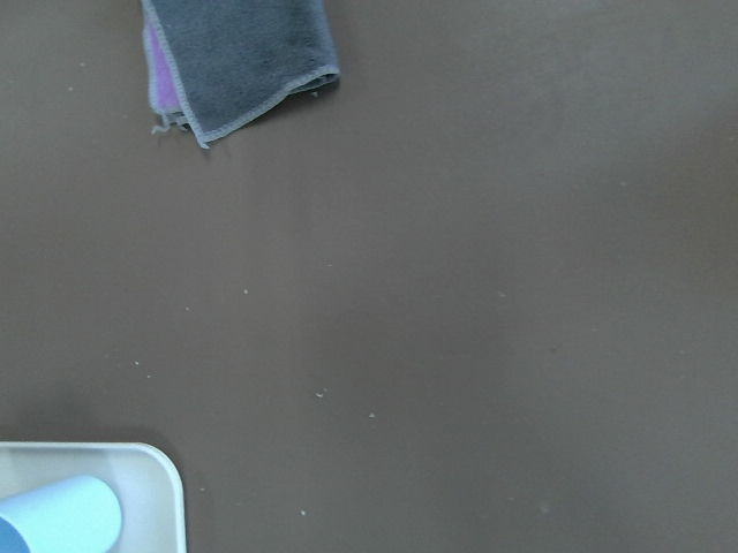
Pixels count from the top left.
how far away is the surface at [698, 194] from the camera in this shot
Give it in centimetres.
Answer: The depth is 29.4 centimetres.
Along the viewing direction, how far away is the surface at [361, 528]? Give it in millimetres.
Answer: Close to 334 millimetres.
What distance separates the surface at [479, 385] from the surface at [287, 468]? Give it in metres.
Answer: I'd say 0.135 metres.
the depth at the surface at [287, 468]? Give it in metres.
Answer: I'd estimate 0.346 metres.
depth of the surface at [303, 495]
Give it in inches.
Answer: It's 13.5 inches away.
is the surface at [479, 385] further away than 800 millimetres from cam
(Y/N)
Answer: N
